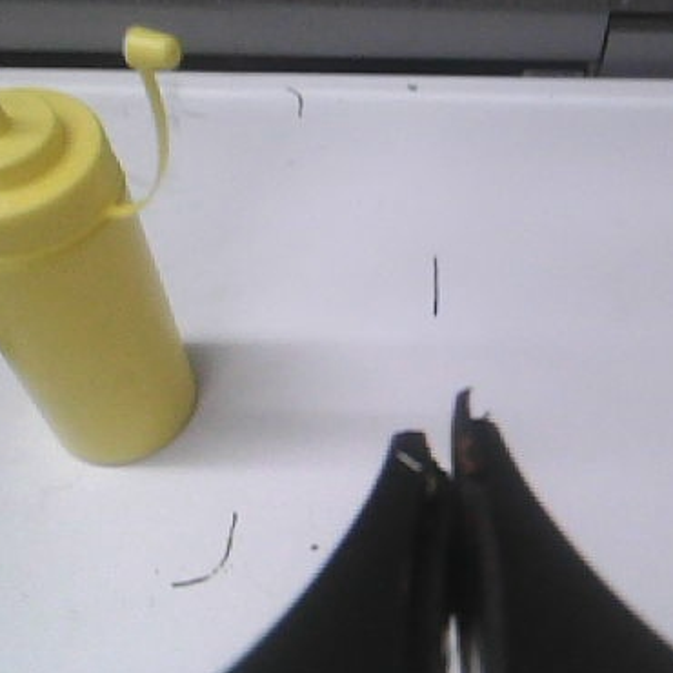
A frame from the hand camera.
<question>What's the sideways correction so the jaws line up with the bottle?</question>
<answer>From here, 12.7 centimeters left.</answer>
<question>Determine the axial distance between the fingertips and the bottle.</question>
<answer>That'd be 15.5 centimeters.</answer>
